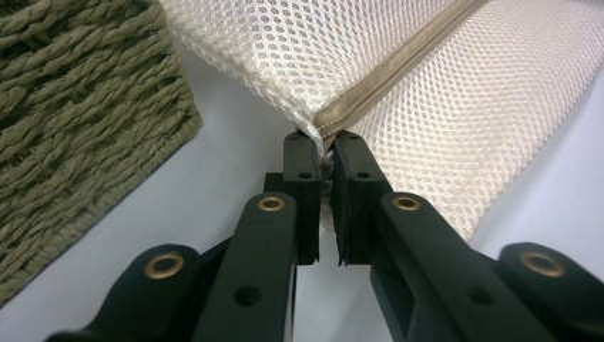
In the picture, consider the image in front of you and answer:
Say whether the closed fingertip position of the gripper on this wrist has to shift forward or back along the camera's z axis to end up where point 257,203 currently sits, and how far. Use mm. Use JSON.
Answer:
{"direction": "back", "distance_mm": 32}

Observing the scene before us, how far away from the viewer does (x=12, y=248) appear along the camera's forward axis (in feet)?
0.33

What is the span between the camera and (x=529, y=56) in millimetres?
178

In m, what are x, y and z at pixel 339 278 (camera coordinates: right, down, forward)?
(0.015, 0.042, 0.120)

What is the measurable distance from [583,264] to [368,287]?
93 millimetres

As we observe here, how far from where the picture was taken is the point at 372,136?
0.13 meters

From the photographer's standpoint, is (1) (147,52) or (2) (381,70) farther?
(2) (381,70)

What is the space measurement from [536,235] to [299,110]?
0.386ft

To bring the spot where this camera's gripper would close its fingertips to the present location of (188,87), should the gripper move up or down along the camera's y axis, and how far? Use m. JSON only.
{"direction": "up", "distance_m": 0.030}

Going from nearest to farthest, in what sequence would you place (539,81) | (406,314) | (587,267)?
(406,314) < (587,267) < (539,81)

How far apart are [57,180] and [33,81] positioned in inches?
1.31

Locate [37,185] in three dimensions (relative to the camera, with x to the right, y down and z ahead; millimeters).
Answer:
(-84, 5, 97)

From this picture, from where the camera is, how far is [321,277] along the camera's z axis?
0.12 meters

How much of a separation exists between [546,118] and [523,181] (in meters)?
0.04

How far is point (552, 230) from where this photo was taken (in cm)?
13.6

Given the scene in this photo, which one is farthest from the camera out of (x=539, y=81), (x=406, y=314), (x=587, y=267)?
(x=539, y=81)

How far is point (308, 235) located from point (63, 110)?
0.271 ft

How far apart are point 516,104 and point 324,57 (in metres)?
0.11

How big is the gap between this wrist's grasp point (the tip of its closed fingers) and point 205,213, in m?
0.06

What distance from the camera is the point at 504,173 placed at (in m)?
0.13

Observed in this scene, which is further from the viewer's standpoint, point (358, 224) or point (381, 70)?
point (381, 70)

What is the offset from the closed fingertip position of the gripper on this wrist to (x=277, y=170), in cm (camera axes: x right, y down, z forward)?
(-1.6, 0.4, 3.6)

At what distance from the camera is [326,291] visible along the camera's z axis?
0.386 feet

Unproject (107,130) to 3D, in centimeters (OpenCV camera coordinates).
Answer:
(-6.8, -1.4, 10.7)

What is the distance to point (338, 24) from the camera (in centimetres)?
12.3

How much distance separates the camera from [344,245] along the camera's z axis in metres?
0.09

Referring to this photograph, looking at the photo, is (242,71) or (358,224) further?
(242,71)
